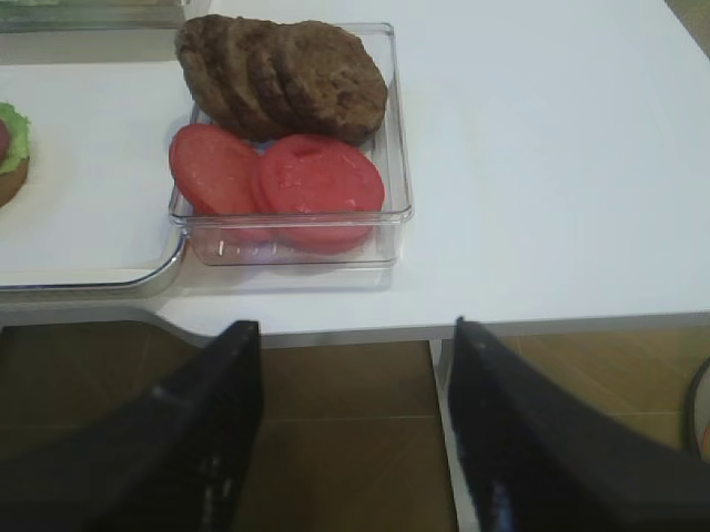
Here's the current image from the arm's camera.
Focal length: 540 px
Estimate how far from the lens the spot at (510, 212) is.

14.0in

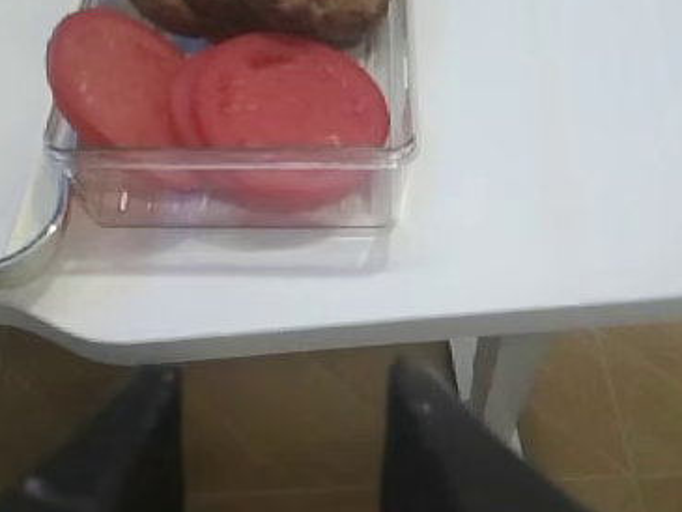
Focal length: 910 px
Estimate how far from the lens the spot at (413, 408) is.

4.1in

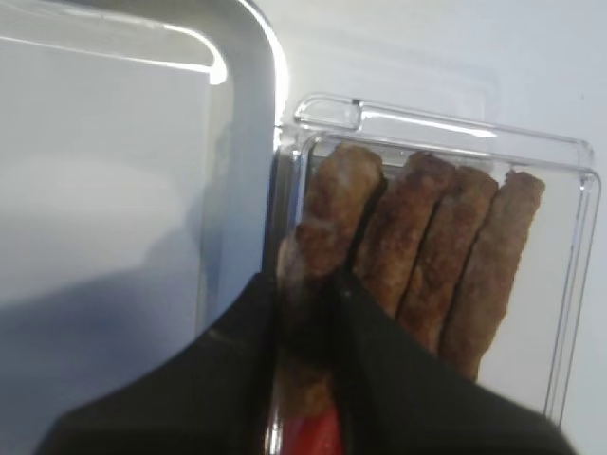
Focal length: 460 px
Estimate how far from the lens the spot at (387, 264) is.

5.2in

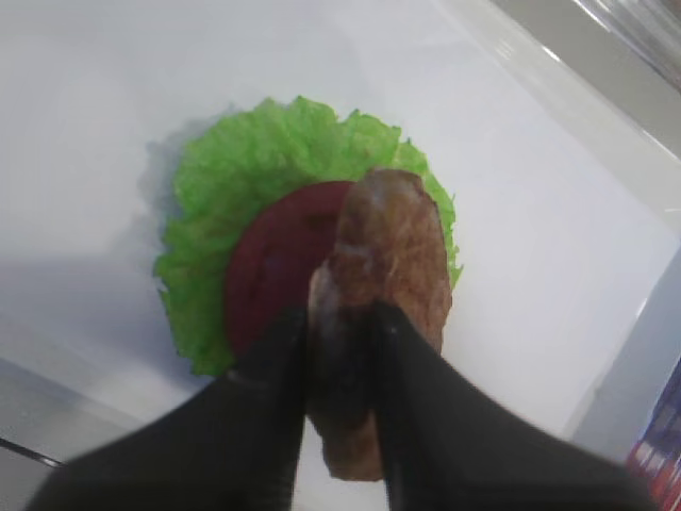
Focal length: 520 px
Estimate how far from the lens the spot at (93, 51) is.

7.4in

